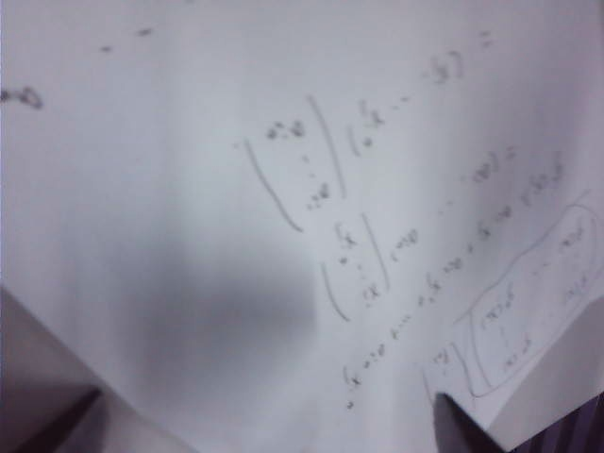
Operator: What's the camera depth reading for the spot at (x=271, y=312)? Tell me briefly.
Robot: Maybe 11.9 cm.
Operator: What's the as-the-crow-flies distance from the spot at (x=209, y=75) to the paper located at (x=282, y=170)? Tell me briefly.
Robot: I'd say 2.8 cm.
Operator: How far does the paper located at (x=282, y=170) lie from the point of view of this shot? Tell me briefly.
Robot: Approximately 10.9 cm.
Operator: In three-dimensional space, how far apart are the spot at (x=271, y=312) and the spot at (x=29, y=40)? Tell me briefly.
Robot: It's about 8.1 cm.
